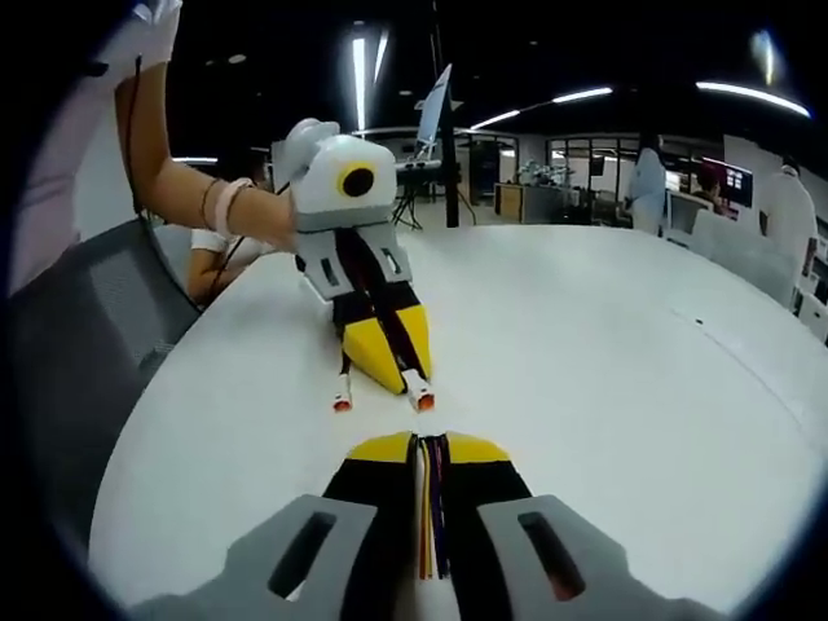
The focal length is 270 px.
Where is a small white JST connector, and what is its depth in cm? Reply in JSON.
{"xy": [421, 395], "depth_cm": 15.4}
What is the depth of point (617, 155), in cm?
368.7
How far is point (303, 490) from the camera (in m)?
0.10
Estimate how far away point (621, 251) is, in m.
0.46
